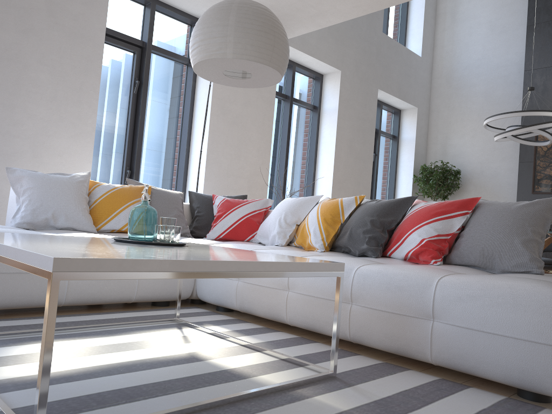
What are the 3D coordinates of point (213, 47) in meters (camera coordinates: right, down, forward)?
(-0.34, -0.87, 2.61)

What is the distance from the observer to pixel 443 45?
899 cm

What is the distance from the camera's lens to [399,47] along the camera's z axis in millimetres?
8261

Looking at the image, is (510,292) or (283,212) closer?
(510,292)

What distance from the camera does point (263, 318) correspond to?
2948 millimetres

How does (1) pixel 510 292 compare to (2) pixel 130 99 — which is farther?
(2) pixel 130 99

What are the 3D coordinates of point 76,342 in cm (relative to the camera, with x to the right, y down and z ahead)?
(-84, 57, 201)

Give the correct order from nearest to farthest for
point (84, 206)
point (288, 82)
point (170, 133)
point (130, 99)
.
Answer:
point (84, 206)
point (130, 99)
point (170, 133)
point (288, 82)

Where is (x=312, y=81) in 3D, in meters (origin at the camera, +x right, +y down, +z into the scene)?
(0.57, -1.94, 7.39)

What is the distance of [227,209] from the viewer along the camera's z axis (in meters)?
3.91

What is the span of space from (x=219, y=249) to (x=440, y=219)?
4.34 feet

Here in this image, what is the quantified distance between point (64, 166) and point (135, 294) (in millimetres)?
2038

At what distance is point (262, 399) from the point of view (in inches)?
59.4

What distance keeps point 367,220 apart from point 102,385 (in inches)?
75.2

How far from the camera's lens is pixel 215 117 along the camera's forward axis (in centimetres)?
551

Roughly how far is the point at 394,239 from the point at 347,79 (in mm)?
4889

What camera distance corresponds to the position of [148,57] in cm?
526

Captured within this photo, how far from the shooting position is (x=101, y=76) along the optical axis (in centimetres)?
502

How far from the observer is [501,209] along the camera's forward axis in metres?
2.56

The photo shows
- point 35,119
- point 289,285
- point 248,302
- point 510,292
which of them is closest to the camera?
point 510,292

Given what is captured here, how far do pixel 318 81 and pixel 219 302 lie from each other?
5.17 meters

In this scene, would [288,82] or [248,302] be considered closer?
[248,302]

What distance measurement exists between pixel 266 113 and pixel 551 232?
3.49 metres
